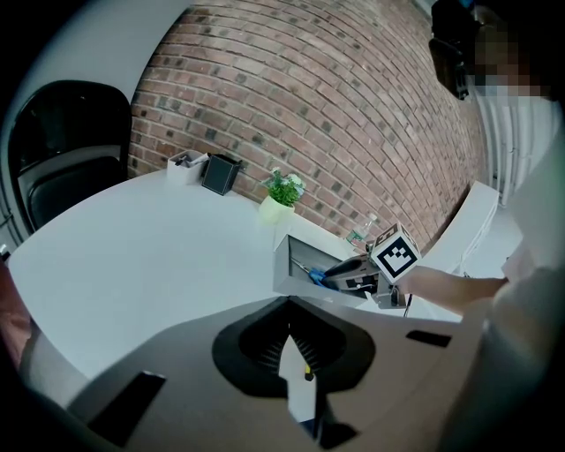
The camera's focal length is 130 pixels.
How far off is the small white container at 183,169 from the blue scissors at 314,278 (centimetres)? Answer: 48.2 cm
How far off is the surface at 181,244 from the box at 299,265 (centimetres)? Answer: 27.3 cm
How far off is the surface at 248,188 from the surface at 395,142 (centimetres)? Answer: 71.2 cm
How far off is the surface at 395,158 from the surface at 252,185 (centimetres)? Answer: 68.8 cm
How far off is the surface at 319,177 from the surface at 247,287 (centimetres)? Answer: 48.9 cm
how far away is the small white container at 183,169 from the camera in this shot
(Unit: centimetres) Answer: 32.7 cm
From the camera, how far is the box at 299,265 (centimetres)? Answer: 34.0 cm
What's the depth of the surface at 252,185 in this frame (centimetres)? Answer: 52.1 cm
